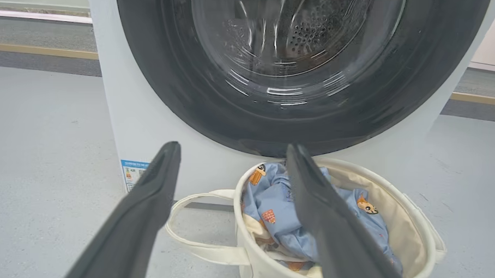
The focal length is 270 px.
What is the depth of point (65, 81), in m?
1.191
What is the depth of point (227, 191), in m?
0.494
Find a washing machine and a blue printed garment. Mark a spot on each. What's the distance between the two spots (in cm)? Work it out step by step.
Washing machine: pixel (285, 36), depth ~ 46.2 cm
Blue printed garment: pixel (266, 200), depth ~ 42.9 cm
Offset across the image ~ 27.3 cm
Depth offset = 46.2 - 42.9 = 3.3 cm
Straight-line distance = sqrt(offset across the image**2 + depth offset**2) = sqrt(27.3**2 + 3.3**2) = 27.5 cm
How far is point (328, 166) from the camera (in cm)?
55.3
